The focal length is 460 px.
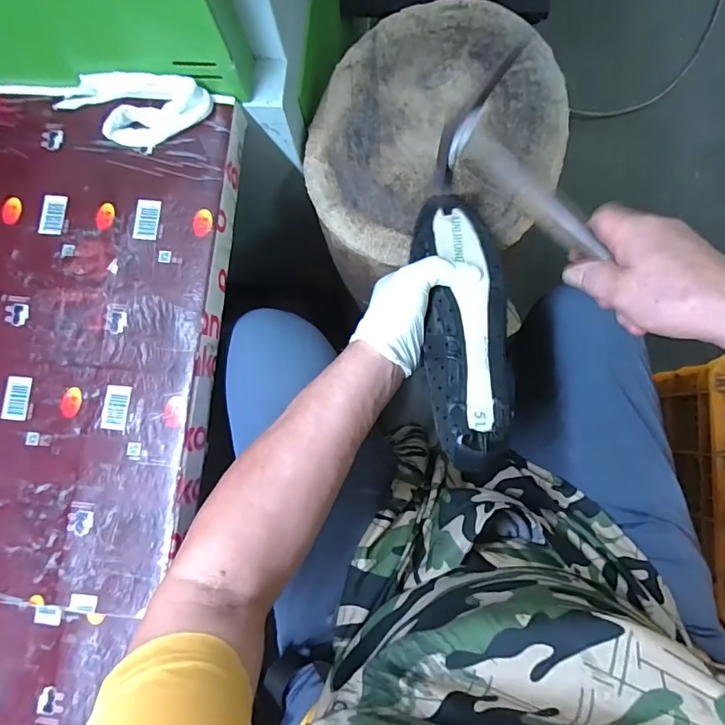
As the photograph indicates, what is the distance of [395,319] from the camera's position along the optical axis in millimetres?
411

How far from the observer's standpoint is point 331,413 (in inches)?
15.15

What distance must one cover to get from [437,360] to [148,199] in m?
0.31

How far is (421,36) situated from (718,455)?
2.384 feet

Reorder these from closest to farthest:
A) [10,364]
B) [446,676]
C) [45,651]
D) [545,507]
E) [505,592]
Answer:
1. [446,676]
2. [505,592]
3. [45,651]
4. [10,364]
5. [545,507]

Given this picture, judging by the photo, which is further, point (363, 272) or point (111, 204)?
point (363, 272)

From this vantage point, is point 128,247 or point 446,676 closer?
point 446,676

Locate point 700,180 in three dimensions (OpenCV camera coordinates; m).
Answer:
(0.850, -0.457, 1.160)

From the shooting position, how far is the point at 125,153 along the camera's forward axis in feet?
1.46

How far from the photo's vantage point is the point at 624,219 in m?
0.33

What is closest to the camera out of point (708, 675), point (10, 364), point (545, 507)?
point (708, 675)

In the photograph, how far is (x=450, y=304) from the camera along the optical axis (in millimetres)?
420

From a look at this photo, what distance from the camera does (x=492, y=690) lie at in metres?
0.27

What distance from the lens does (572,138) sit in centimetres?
116.3

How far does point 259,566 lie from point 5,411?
0.932 feet

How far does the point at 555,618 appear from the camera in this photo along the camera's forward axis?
0.921 ft

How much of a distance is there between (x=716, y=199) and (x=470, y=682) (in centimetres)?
134.3

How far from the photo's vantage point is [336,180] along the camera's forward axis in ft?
1.69

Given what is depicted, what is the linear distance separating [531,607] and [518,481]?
0.23 meters

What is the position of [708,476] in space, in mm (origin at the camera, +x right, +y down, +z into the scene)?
(543, 178, 723)

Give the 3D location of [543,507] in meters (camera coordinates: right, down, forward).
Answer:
(0.188, 0.151, 0.480)

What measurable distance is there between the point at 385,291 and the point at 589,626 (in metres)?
0.29

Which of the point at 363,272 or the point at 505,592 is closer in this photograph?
the point at 505,592
